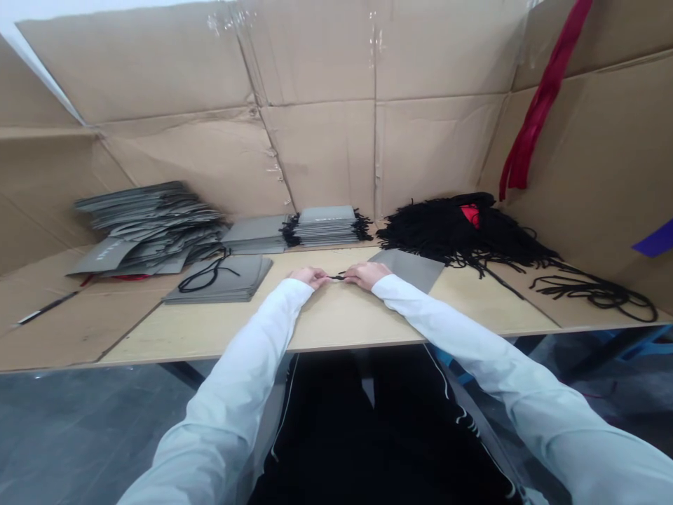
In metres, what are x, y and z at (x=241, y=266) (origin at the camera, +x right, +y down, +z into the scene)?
(-0.235, 0.045, 0.559)

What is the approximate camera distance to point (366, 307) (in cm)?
40.0

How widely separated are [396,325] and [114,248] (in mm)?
655

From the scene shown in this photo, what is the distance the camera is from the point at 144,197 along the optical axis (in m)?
0.53

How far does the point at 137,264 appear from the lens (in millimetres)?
553

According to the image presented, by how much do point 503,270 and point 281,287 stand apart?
458 mm

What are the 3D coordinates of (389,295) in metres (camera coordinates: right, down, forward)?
(0.089, 0.095, 0.372)

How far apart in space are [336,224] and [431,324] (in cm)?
42.9

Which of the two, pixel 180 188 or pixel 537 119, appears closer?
pixel 537 119

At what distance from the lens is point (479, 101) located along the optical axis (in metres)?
0.56

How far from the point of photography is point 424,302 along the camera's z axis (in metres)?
0.34

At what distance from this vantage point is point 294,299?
0.38 metres

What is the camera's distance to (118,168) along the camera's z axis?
0.66m

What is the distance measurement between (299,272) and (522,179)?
1.944 feet

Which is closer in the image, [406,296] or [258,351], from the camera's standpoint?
[258,351]

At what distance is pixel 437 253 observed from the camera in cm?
53.1

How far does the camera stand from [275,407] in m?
0.50

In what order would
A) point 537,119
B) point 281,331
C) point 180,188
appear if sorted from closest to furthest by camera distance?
point 281,331, point 537,119, point 180,188

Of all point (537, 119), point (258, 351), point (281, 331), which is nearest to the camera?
point (258, 351)

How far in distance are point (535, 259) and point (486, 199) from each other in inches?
8.73

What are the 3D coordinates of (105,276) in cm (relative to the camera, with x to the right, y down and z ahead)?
(-57.3, 7.9, 56.8)

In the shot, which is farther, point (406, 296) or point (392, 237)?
point (392, 237)

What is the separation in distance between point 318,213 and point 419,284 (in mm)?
457
